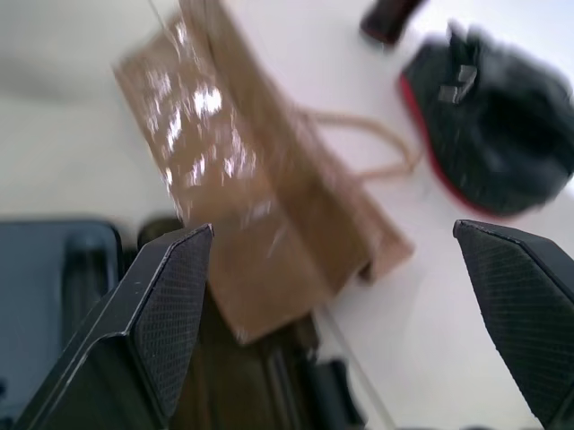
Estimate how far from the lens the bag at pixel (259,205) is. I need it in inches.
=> about 7.2 inches
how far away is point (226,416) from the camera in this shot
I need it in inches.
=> about 5.8 inches
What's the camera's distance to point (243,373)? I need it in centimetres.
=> about 15.9 centimetres
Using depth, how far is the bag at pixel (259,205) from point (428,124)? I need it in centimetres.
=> about 19.7 centimetres
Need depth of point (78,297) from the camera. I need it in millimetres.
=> about 142 millimetres
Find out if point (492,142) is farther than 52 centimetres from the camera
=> no
